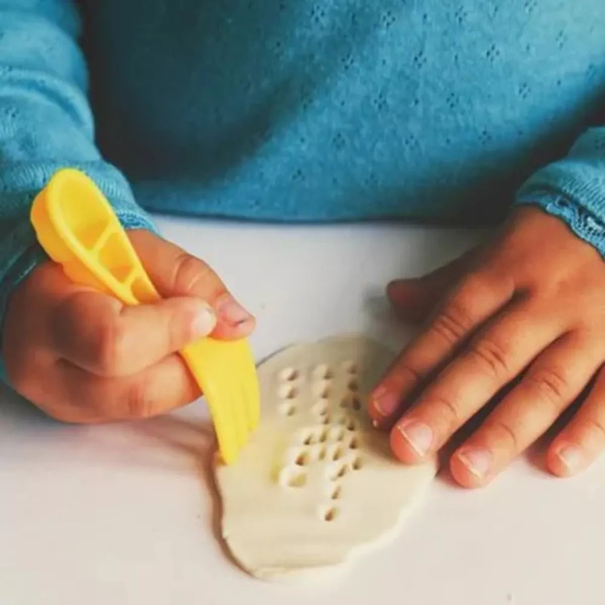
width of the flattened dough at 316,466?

~74 millimetres.

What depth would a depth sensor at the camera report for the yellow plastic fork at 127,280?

~513 millimetres.

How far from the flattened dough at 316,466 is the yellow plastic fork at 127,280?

~80 millimetres.

